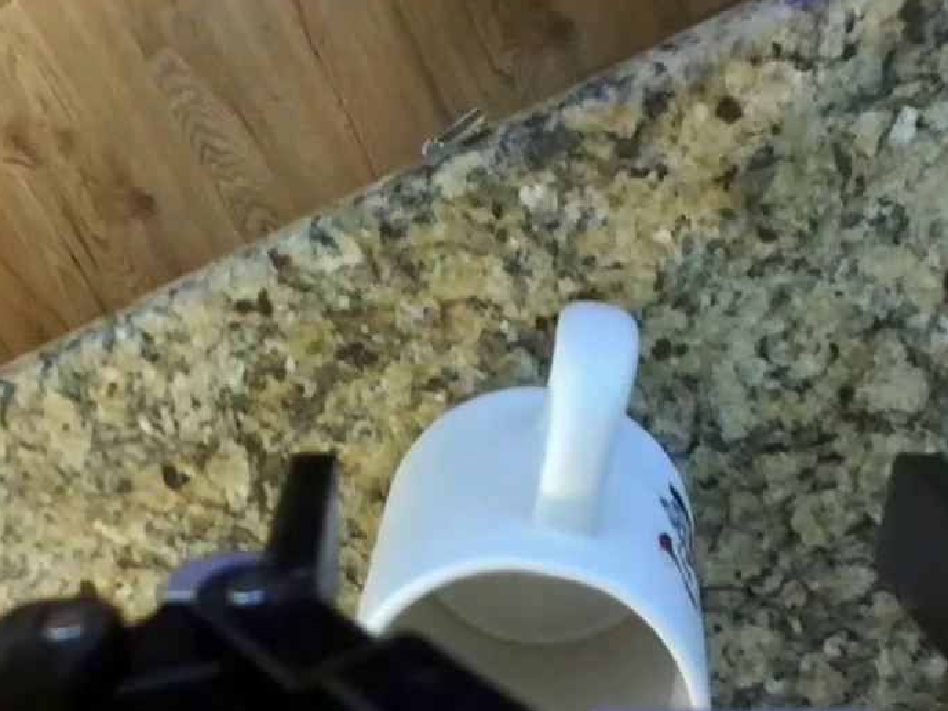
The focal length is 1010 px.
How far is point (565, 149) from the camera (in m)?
0.298
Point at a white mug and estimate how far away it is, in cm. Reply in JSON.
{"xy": [572, 544], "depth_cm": 23.1}
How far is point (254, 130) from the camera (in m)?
1.156
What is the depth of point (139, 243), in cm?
122.2
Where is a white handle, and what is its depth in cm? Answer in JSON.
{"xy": [591, 379], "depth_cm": 23.2}
